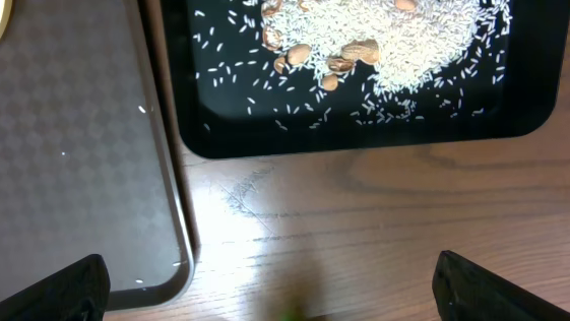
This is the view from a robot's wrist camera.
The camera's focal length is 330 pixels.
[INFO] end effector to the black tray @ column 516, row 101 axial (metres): 0.190
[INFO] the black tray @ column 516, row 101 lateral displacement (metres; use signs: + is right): +0.203
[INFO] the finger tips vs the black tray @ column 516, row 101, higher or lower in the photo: lower
